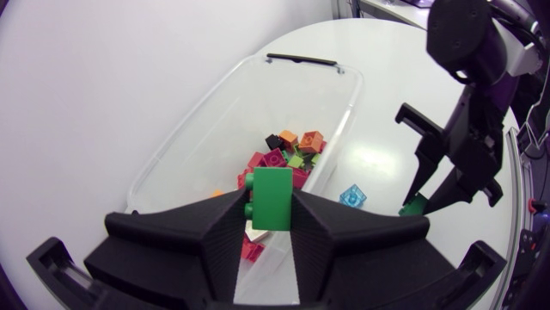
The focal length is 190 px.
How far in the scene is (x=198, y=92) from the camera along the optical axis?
54.3 cm

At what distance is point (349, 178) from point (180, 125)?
10.93 inches

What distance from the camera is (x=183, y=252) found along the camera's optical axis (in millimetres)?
38

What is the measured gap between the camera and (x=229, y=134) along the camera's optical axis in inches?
11.77

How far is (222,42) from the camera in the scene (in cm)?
55.2

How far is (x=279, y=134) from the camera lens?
363mm

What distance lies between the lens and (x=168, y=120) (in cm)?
48.3

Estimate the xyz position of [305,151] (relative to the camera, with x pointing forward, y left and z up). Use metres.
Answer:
(0.322, -0.065, -0.018)

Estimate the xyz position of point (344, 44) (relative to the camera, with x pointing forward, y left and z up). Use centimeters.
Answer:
(56.5, -26.1, 32.4)

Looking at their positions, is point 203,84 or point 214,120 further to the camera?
point 203,84

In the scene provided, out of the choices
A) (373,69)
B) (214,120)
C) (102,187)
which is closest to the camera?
(214,120)

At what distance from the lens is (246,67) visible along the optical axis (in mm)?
288

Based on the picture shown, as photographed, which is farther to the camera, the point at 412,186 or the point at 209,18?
the point at 209,18

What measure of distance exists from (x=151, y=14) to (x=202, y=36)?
17.6cm

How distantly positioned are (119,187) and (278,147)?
1.380 feet

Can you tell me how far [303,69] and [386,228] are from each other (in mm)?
240

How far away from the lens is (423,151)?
145 millimetres
